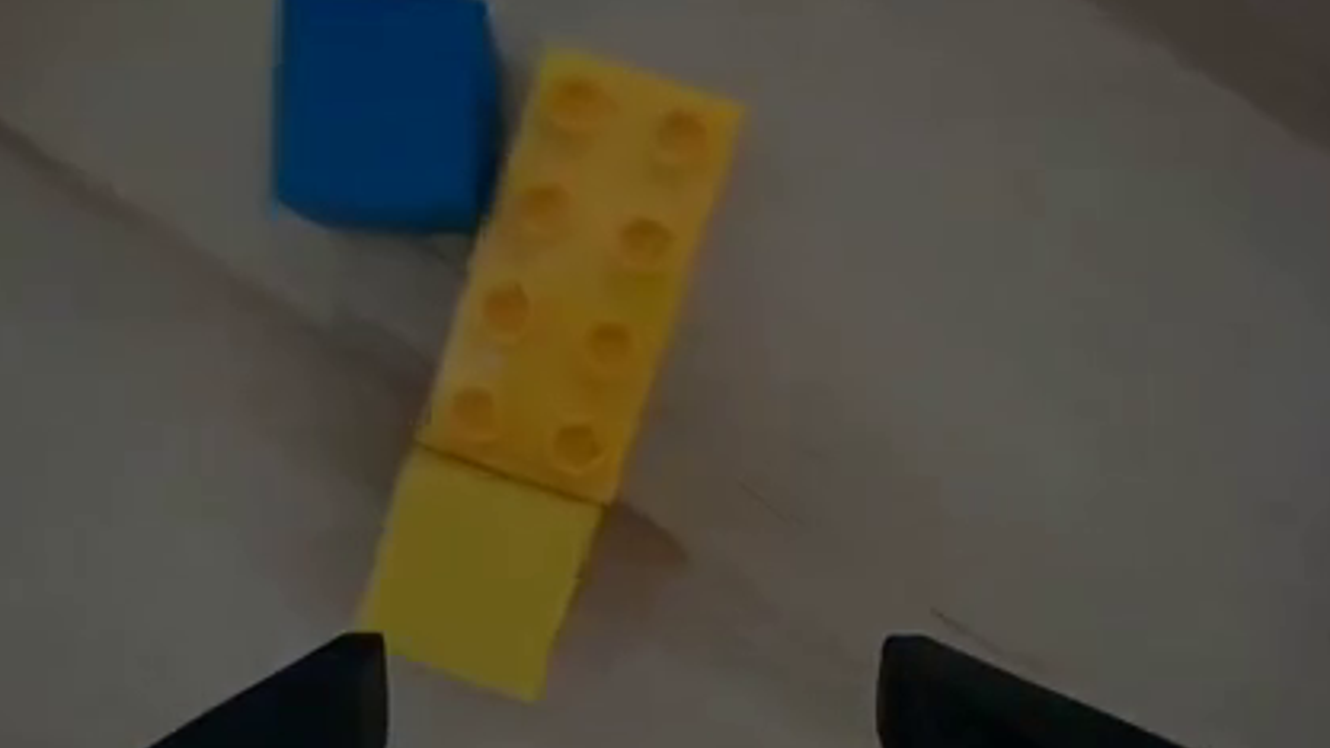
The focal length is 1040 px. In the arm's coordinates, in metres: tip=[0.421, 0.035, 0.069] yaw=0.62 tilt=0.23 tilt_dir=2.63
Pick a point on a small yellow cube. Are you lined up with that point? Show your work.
Small yellow cube: at (484, 567)
Going straight down, the gripper lands at: (644, 535)
Gap right in the image ≈ -0.024 m
Gap up in the image ≈ 0.000 m
Image right, in the arm's axes = (cos(yaw), sin(yaw)) = (cos(0.62), sin(0.62)) = (0.814, 0.581)
Image up, in the arm's axes = (-sin(yaw), cos(yaw)) = (-0.581, 0.814)
Move = gap right × image right + gap up × image up = -0.024 × (0.814, 0.581) + 0.000 × (-0.581, 0.814) = (-0.020, -0.014) m
Goal = tip + move = (0.421, 0.035) + (-0.020, -0.014) = (0.401, 0.021) m
Length of the move = √((-0.020)² + (-0.014)²) = 0.024 m
Lined up (within 0.02 m)? 0.024 ≥ 0.02, so no
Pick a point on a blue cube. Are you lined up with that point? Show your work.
Blue cube: at (382, 151)
Going straight down, the gripper lands at: (644, 535)
Gap right in the image ≈ -0.039 m
Gap up in the image ≈ 0.061 m
Image right, in the arm's axes = (cos(yaw), sin(yaw)) = (cos(0.62), sin(0.62)) = (0.814, 0.581)
Image up, in the arm's axes = (-sin(yaw), cos(yaw)) = (-0.581, 0.814)
Move = gap right × image right + gap up × image up = -0.039 × (0.814, 0.581) + 0.061 × (-0.581, 0.814) = (-0.067, 0.027) m
Goal = tip + move = (0.421, 0.035) + (-0.067, 0.027) = (0.354, 0.062) m
Length of the move = √((-0.067)² + 0.027²) = 0.072 m
Lined up (within 0.02 m)? 0.072 ≥ 0.02, so no
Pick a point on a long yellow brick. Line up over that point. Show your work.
Long yellow brick: at (583, 276)
Going straight down, the gripper lands at: (644, 535)
Gap right in the image ≈ -0.010 m
Gap up in the image ≈ 0.044 m
Image right, in the arm's axes = (cos(yaw), sin(yaw)) = (cos(0.62), sin(0.62)) = (0.814, 0.581)
Image up, in the arm's axes = (-sin(yaw), cos(yaw)) = (-0.581, 0.814)
Move = gap right × image right + gap up × image up = -0.010 × (0.814, 0.581) + 0.044 × (-0.581, 0.814) = (-0.034, 0.030) m
Goal = tip + move = (0.421, 0.035) + (-0.034, 0.030) = (0.387, 0.065) m
Length of the move = √((-0.034)² + 0.030²) = 0.045 m
Lined up before the move (within 0.02 m)? 0.045 ≥ 0.02, so no
